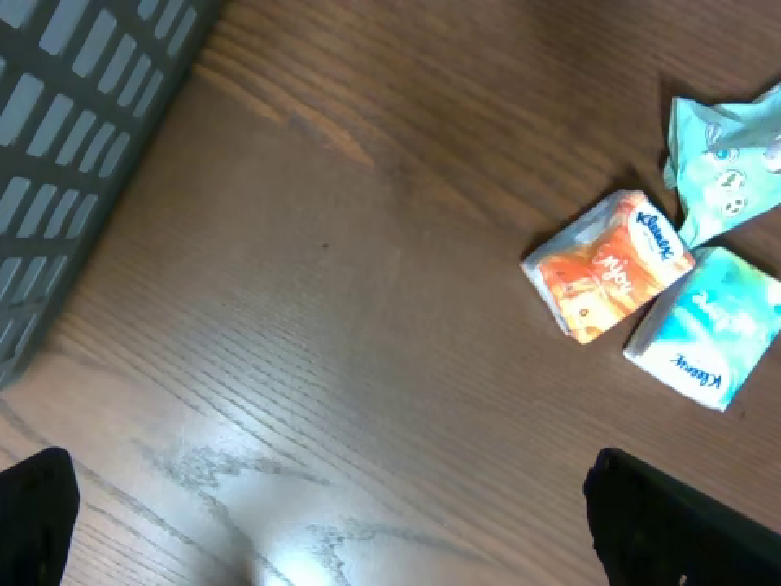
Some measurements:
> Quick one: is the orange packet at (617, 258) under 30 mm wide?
no
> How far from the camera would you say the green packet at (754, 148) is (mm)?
261 mm
